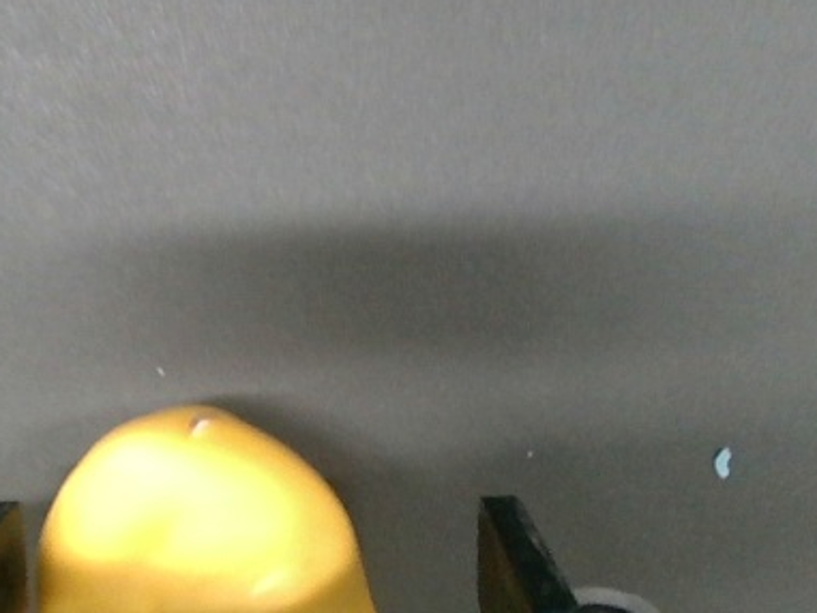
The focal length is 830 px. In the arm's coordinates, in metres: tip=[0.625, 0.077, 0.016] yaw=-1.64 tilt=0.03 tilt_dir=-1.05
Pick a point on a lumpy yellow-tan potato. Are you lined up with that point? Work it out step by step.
Lumpy yellow-tan potato: at (204, 590)
Going straight down, the gripper lands at: (254, 559)
Error right in the image ≈ -0.007 m
Error up in the image ≈ 0.006 m, ignoring height (the point only appears below the landing spot because of the viewpoint)
Image right, in the arm's axes = (cos(yaw), sin(yaw)) = (cos(-1.64), sin(-1.64)) = (-0.069, -0.998)
Image up, in the arm's axes = (-sin(yaw), cos(yaw)) = (0.998, -0.069)
Move = error right · image right + error up · image up = -0.007 · (-0.069, -0.998) + 0.006 · (0.998, -0.069) = (0.006, 0.007) m
Target = tip + move = (0.625, 0.077) + (0.006, 0.007) = (0.631, 0.084) m
Distance to move = √(0.006² + 0.007²) = 0.009 m
Lined up (within 0.02 m)? 0.009 < 0.02, so yes
